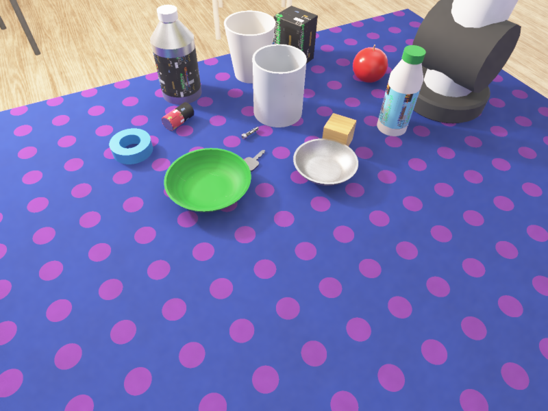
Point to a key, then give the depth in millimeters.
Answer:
(253, 161), 620 millimeters

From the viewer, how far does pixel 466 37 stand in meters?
0.602

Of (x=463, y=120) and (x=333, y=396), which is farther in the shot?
(x=463, y=120)

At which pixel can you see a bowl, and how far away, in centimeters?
(207, 179), 59.2 centimeters

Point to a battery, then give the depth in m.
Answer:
(177, 116), 0.655 m

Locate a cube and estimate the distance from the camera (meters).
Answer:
[340, 129], 0.616 meters

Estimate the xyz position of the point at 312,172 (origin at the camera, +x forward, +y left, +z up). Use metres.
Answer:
(0.606, -0.058, 0.050)

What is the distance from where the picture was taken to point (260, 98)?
2.119ft

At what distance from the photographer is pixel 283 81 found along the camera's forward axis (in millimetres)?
610

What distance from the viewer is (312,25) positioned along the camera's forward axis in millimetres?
746

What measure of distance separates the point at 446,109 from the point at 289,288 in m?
0.412

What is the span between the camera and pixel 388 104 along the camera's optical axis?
0.631 metres

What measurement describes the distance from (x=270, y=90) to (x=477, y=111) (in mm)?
352

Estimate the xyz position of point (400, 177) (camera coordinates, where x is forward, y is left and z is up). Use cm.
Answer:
(60.8, -19.0, 4.3)

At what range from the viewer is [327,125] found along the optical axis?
2.035 feet

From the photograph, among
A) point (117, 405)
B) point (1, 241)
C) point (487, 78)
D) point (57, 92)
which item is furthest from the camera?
point (57, 92)

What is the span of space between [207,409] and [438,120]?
56.6 centimetres

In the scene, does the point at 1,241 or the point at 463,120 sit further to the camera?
the point at 463,120

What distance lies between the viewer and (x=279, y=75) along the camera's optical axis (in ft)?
1.970

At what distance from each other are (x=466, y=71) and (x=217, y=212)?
432 mm

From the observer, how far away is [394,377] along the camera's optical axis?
42.3cm
